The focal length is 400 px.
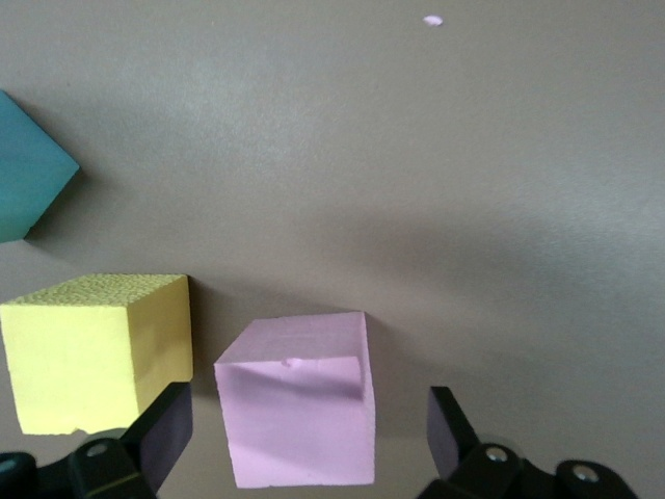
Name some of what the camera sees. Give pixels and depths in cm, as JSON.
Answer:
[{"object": "pink cube", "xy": [295, 411], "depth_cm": 17.0}]

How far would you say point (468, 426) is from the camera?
0.396 ft

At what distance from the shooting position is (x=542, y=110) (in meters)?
0.199

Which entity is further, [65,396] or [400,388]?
[400,388]

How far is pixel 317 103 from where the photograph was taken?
0.207m

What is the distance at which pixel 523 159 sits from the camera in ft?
0.668

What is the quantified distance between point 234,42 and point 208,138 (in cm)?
5.1

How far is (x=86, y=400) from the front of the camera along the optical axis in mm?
179

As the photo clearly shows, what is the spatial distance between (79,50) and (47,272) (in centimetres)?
12.6

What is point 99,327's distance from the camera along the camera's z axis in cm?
17.3

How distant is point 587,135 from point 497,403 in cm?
15.0

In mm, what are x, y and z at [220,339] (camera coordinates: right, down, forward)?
(-67, 50, 233)

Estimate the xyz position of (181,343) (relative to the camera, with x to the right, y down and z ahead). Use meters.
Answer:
(-0.085, 0.049, 0.220)

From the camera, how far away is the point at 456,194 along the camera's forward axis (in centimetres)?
20.9

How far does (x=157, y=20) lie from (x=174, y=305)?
5.82 inches

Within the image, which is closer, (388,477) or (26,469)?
(26,469)

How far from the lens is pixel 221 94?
8.25 inches
